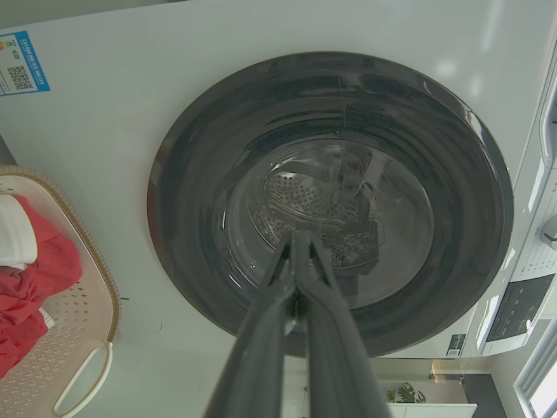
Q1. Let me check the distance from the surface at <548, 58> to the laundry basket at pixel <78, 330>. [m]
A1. around 0.711m

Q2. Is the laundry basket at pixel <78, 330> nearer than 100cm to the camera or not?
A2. yep

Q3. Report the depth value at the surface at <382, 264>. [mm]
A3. around 490mm

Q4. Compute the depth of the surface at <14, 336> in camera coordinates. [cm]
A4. around 41.6cm

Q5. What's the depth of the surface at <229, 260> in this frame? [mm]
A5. around 502mm

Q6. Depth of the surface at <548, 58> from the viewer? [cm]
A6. around 30.8cm

